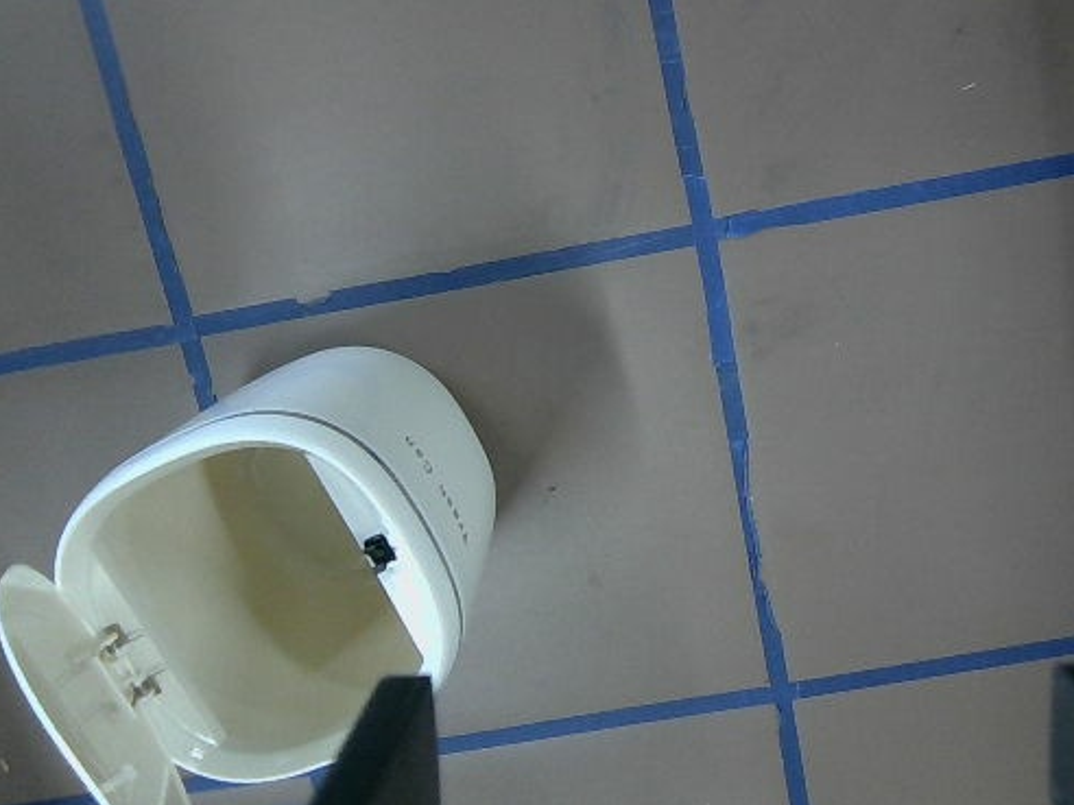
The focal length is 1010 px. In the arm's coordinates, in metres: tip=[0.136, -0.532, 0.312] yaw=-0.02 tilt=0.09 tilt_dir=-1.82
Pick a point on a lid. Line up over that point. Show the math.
Lid: at (68, 679)
Spot straight below the gripper: (702, 333)
Offset right in the picture ≈ -0.209 m
Offset up in the picture ≈ -0.083 m
Picture right, in the arm's axes = (cos(yaw), sin(yaw)) = (cos(-0.02), sin(-0.02)) = (1.000, -0.020)
Picture up, in the arm's axes = (-sin(yaw), cos(yaw)) = (0.020, 1.000)
Move = offset right · picture right + offset up · picture up = -0.209 · (1.000, -0.020) + (-0.083) · (0.020, 1.000) = (-0.211, -0.079) m
New position = tip + move = (0.136, -0.532) + (-0.211, -0.079) = (-0.075, -0.611) m
Length of the move = √((-0.211)² + (-0.079)²) = 0.225 m
Lined up before moving (within 0.02 m)? 0.225 ≥ 0.02, so no
